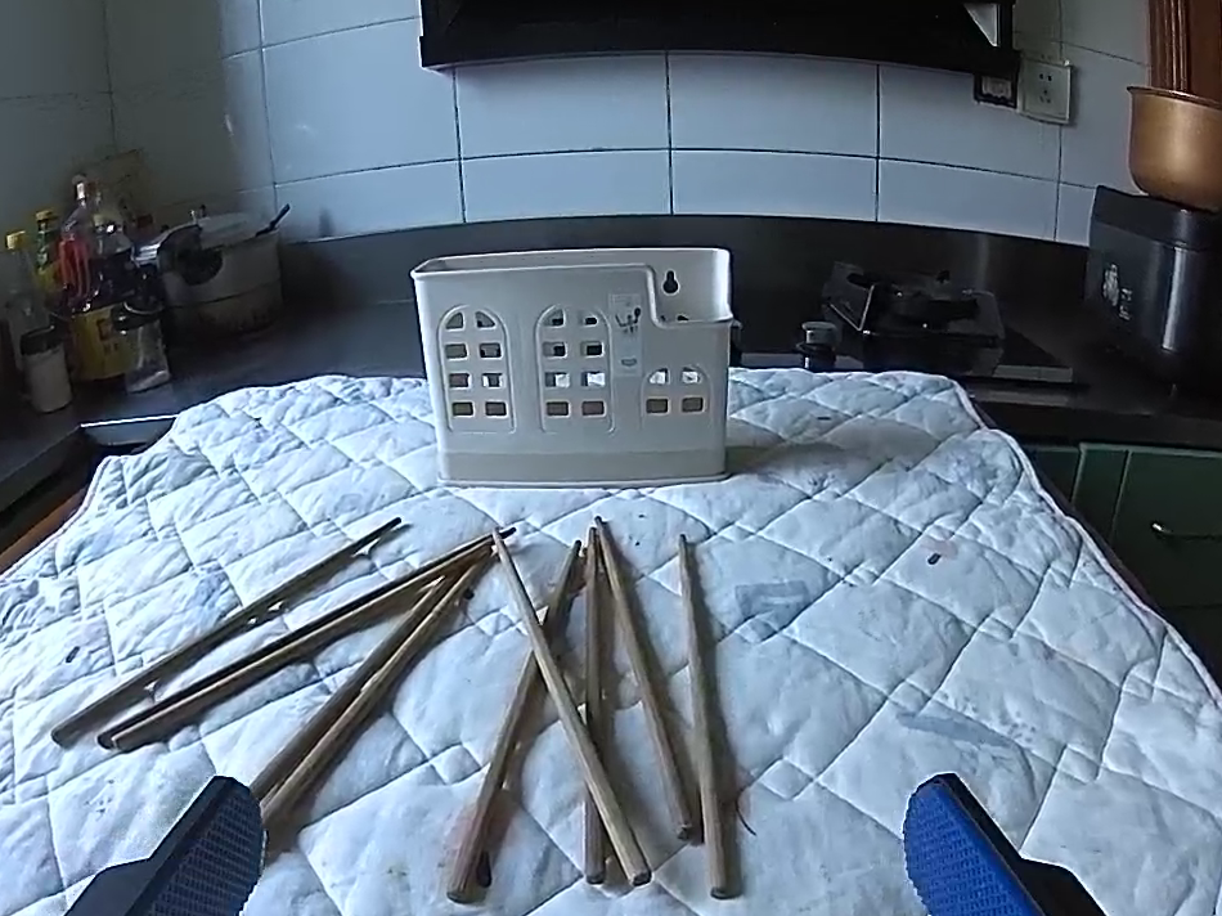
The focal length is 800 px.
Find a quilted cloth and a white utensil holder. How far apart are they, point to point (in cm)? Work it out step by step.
Quilted cloth: at (964, 611), depth ~ 36.4 cm
White utensil holder: at (574, 390), depth ~ 47.9 cm
Difference in the image plane ~ 23.4 cm
Depth difference = 47.9 - 36.4 = 11.5 cm
Straight-line distance = sqrt(difference in the image plane**2 + depth difference**2) = sqrt(23.4**2 + 11.5**2) = 26.1 cm
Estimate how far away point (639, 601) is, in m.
0.391
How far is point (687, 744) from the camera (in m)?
0.301
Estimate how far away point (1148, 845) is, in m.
0.217
